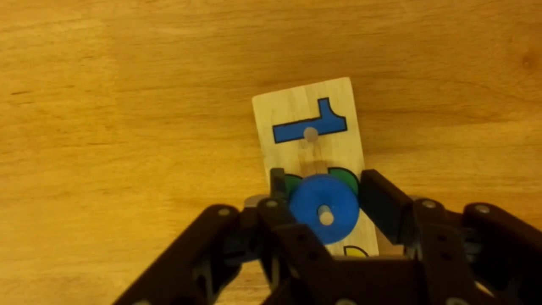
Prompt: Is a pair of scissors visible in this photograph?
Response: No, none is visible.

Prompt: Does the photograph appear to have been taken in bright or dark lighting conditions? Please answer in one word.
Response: Bright

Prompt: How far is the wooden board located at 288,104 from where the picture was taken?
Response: 6.9 inches

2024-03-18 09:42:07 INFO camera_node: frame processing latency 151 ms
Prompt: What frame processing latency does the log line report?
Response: 151 ms

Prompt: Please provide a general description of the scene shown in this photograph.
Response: A black gripper is positioned over a pale wooden board that rests on a wooden surface with visible grain. A blue disc with a hole in its centre is between the gripper's fingers. The board bears a blue numeral one with a dark outline, along with partly hidden green and yellow markings.

